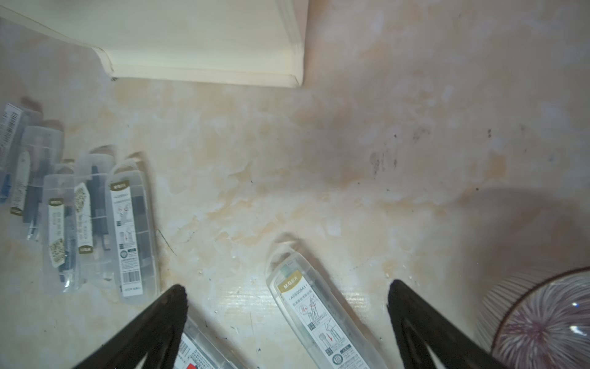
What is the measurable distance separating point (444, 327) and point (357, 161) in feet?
0.433

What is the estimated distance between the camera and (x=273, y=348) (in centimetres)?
19.8

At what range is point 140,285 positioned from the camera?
21.1 cm

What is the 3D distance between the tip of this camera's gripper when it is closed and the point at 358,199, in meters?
0.115

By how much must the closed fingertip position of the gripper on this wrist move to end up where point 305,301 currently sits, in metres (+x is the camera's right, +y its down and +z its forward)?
(0.015, 0.047, 0.079)

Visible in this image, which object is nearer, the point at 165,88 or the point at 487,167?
the point at 487,167

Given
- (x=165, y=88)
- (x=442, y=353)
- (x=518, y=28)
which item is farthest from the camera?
(x=165, y=88)

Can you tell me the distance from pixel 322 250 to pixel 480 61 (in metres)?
0.199

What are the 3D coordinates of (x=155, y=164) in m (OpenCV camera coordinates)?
(-0.149, -0.014, 0.232)

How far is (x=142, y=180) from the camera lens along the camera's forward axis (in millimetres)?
223

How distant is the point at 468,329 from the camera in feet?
0.543

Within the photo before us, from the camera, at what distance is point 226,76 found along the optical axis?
0.216 metres

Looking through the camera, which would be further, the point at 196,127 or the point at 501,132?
the point at 196,127

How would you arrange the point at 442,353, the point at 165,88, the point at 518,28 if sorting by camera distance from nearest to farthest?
the point at 442,353
the point at 518,28
the point at 165,88

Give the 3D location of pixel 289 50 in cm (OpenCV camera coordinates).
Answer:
(0.1, -10.9, 19.0)

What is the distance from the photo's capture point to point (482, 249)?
0.165 m

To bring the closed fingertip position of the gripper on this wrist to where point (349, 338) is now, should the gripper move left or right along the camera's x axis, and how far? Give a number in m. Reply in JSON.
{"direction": "right", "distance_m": 0.049}

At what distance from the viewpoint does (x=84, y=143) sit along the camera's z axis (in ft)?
0.834

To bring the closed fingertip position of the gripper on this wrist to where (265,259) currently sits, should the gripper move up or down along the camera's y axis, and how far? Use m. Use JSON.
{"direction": "down", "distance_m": 0.024}

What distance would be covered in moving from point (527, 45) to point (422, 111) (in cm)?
8.8

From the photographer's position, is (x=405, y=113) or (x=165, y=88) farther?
(x=165, y=88)

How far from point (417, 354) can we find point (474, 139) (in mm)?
165

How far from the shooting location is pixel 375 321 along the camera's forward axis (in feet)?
0.591

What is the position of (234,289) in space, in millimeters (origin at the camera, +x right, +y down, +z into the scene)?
(-54, 105, 208)

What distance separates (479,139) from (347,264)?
146 millimetres

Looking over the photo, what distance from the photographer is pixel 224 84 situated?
217 millimetres

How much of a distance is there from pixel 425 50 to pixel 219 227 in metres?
0.245
